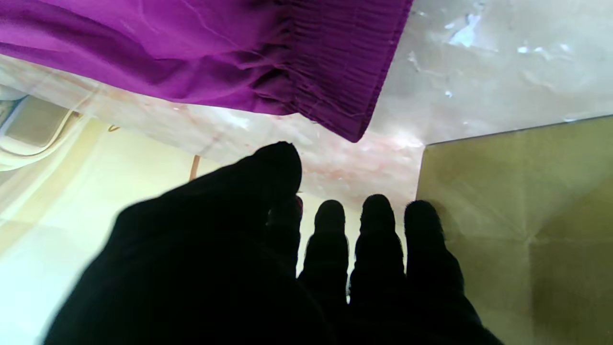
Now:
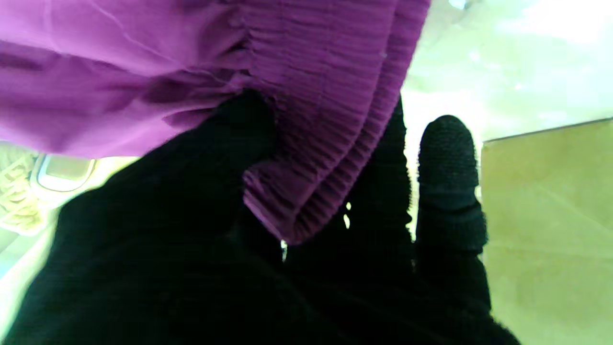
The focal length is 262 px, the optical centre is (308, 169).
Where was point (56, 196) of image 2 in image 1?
[16, 160]
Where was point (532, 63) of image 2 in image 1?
[455, 79]
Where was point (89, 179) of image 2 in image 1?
[56, 149]
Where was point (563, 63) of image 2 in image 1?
[477, 82]
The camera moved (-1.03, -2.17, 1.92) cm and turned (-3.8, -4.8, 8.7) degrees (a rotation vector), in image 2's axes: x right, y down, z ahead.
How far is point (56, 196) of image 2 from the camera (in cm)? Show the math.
Same point in image 1: (16, 160)
Lens distortion: too large to triangulate
Estimated depth ≈ 50.4 cm
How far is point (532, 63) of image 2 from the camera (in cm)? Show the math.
Same point in image 1: (455, 79)
Lens distortion: small
With the camera's turn undone = (455, 79) rotated by (3.8, 4.8, -8.7) degrees = (472, 29)
Parallax in x = 472 - 532 = -60 px
Pixels from centre = 472 - 308 = 164 px
Depth = (focal length × move right - pixels from centre × move ahead) / parallax = (262 × (-1.03) - 164 × 1.92) / (-60) = (-269.86 - 314.88) / (-60) = -584.74 / (-60) = 9.7 cm
